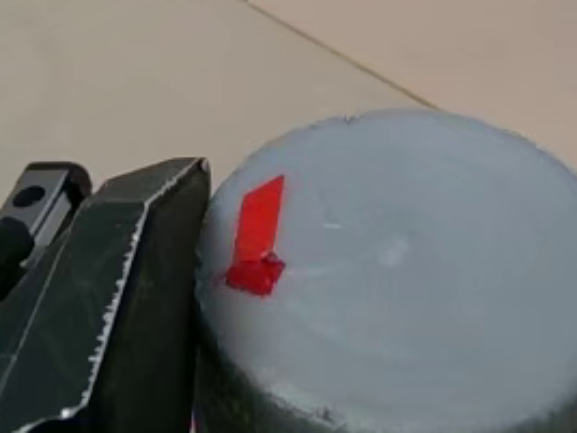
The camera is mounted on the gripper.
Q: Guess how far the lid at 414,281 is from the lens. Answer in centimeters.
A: The lid at 414,281 appears at a camera distance of 8.6 centimeters.
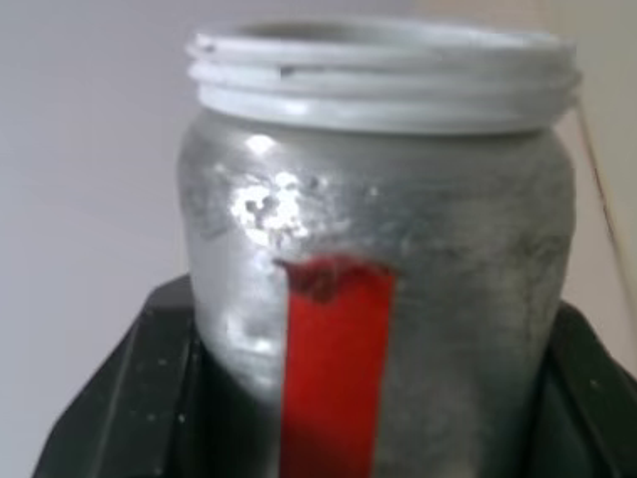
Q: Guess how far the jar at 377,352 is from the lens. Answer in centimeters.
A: The jar at 377,352 appears at a camera distance of 6.1 centimeters.
